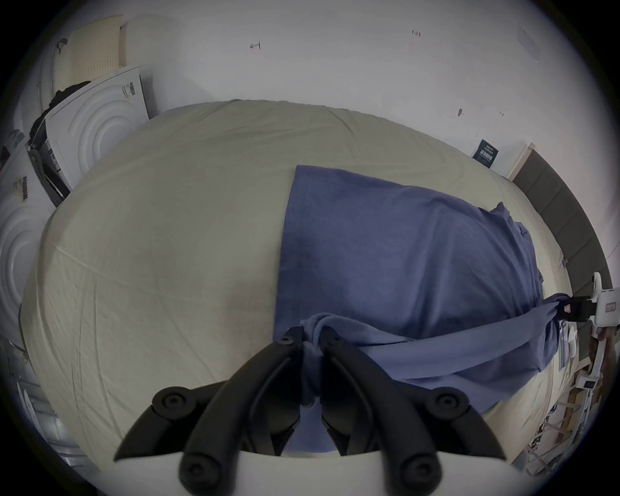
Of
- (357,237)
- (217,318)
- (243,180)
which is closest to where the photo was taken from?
(217,318)

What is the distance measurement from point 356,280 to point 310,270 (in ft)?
0.152

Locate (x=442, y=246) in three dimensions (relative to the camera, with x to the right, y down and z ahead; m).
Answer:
(0.174, -0.002, 0.201)

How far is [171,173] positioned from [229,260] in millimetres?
222

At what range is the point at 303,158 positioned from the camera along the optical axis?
0.933 ft

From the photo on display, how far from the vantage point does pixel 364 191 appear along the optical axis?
0.788 ft

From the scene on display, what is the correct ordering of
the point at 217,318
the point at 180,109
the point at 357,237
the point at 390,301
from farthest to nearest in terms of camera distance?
the point at 180,109 → the point at 357,237 → the point at 390,301 → the point at 217,318

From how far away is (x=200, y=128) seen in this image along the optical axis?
36.0cm

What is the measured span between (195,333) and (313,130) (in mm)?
439

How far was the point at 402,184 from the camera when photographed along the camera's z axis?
277 millimetres

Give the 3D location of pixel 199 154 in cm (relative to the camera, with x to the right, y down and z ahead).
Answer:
(-20.7, -17.7, 27.5)

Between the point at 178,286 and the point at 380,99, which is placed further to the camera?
the point at 380,99

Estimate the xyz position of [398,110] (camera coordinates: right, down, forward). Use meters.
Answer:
(0.409, -0.637, 0.626)

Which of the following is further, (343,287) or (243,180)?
(243,180)

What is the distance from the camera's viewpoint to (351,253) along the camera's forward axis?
0.618ft

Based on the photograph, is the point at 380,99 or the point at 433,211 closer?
the point at 433,211

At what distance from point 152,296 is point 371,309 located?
8.55 inches

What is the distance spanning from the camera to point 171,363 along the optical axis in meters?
0.108

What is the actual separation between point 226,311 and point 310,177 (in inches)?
7.85

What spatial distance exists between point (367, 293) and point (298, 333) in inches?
3.69

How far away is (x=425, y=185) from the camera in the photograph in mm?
291

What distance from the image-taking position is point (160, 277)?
0.484 ft

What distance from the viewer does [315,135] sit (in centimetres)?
35.3
